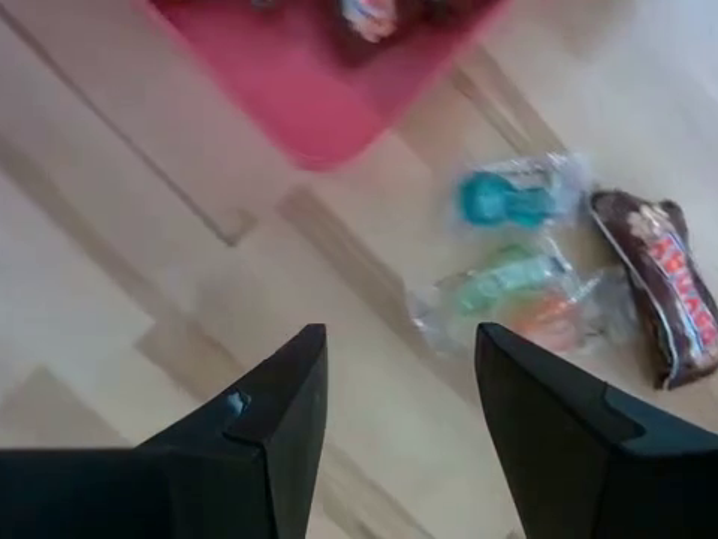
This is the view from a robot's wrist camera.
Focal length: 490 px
[request] After a pan to centre the dark brown candy bar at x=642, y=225 that goes twice as far as needed, on which side of centre does the dark brown candy bar end up, right or left?
(1) right
(2) left
[reply] 2
[request] Which vertical rule-of-thirds line is the dark brown candy bar farther from: left or right?
(1) right
(2) left
[reply] 2
